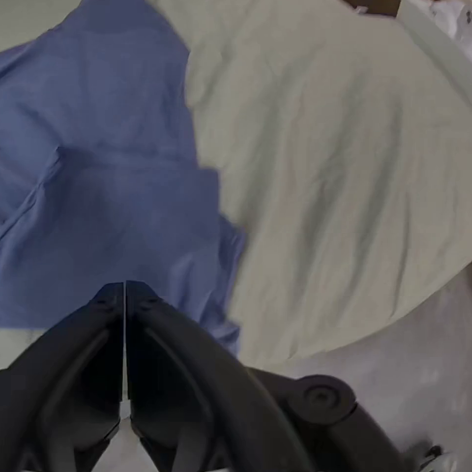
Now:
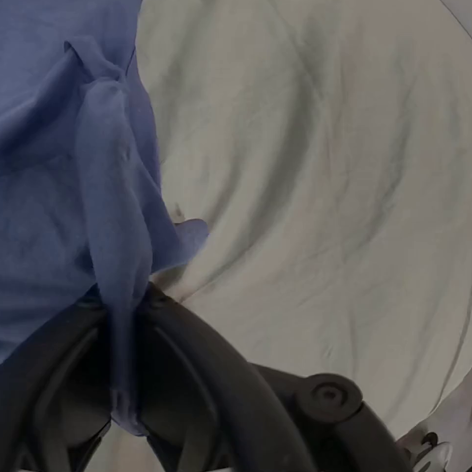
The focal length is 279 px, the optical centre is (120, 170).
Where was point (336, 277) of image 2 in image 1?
[291, 199]
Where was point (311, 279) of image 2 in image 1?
[276, 198]
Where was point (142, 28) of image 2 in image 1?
[188, 75]
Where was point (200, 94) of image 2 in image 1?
[219, 111]
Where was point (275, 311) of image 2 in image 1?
[257, 211]
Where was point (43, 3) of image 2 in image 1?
[125, 53]
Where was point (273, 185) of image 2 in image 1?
[255, 153]
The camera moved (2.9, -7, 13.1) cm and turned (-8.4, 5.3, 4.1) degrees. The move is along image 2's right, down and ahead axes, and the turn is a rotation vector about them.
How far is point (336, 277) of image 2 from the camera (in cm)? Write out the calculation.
In image 1: (291, 199)
Lens distortion: too large to triangulate
Depth by eye ~ 10.2 cm
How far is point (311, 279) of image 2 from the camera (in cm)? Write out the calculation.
In image 1: (276, 198)
Lens distortion: too large to triangulate
Depth by eye ~ 10.5 cm
